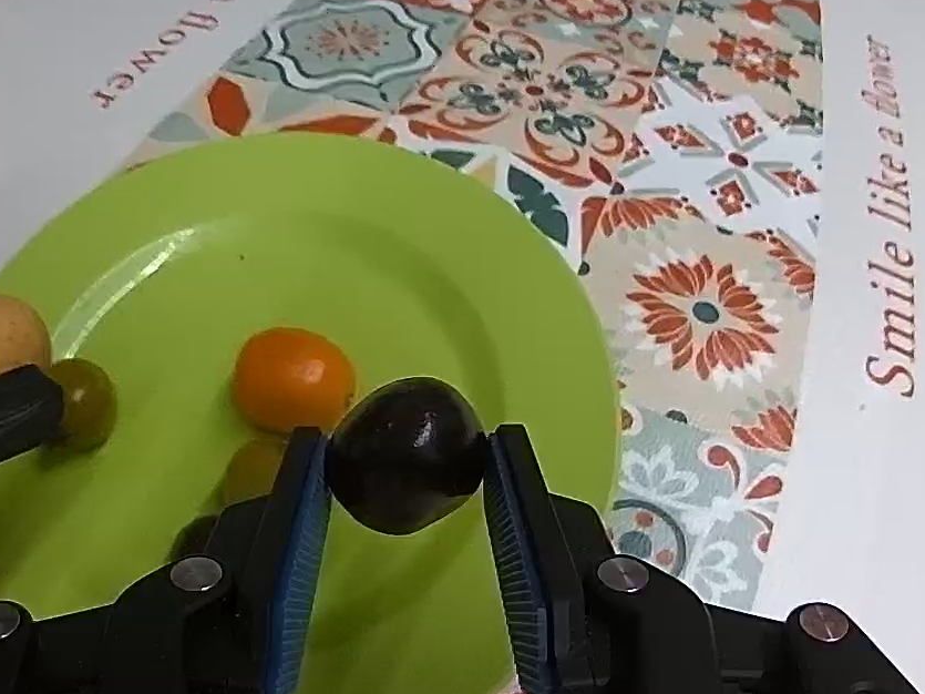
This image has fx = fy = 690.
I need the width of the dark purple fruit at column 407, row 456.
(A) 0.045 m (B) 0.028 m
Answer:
(B) 0.028 m
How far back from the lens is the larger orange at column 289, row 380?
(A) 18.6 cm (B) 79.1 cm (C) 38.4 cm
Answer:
(A) 18.6 cm
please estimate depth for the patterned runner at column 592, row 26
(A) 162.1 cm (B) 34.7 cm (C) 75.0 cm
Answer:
(B) 34.7 cm
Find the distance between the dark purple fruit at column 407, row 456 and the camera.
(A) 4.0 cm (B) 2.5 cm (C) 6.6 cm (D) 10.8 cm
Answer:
(D) 10.8 cm
